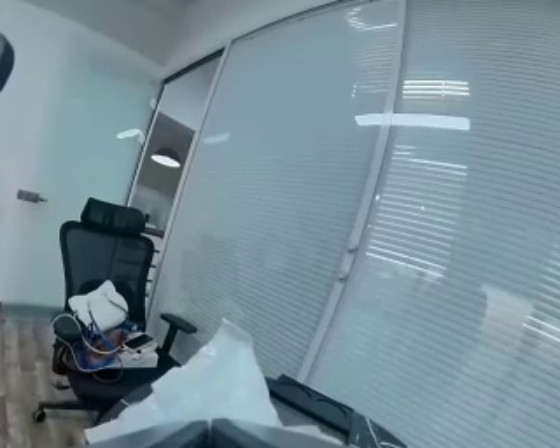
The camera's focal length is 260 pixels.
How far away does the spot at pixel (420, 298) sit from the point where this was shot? About 720 millimetres from the camera.
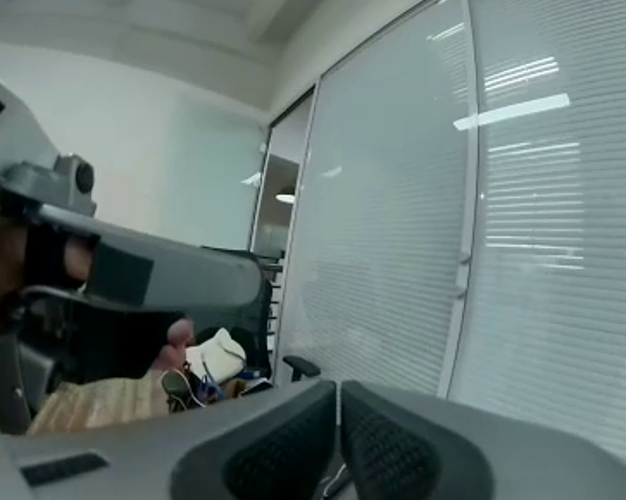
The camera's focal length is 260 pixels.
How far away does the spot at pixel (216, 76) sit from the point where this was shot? About 2128 millimetres from the camera.
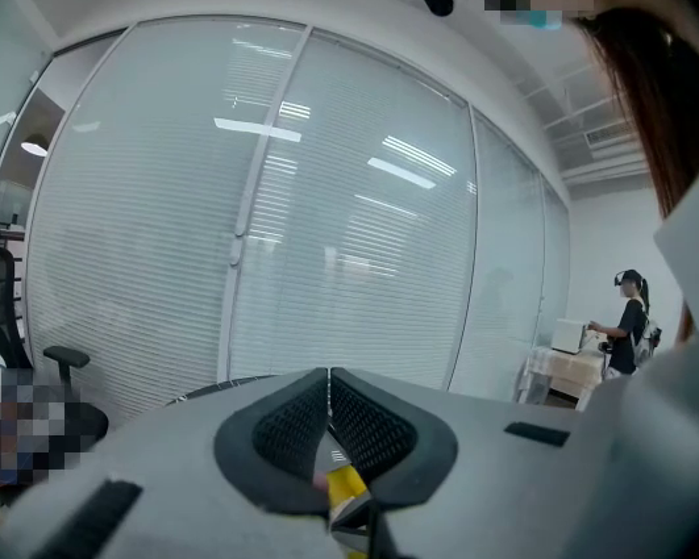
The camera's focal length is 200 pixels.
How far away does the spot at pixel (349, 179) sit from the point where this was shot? About 701 millimetres from the camera.
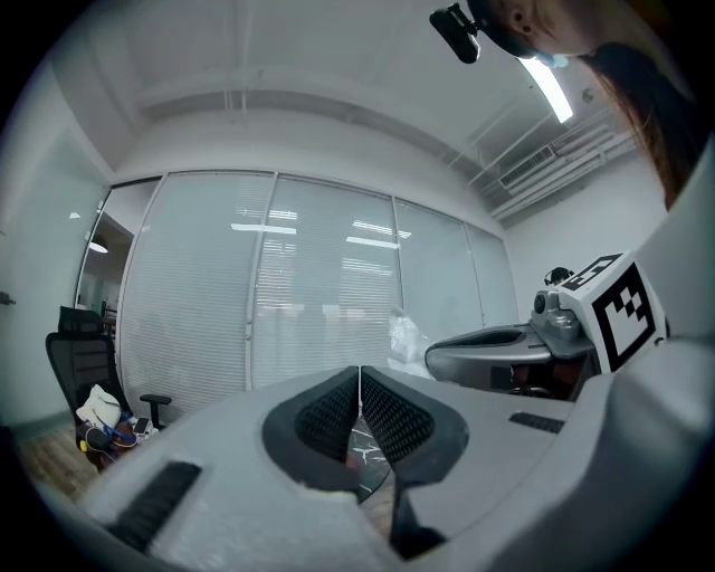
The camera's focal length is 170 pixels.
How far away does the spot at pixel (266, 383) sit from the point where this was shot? About 863 millimetres from the camera.
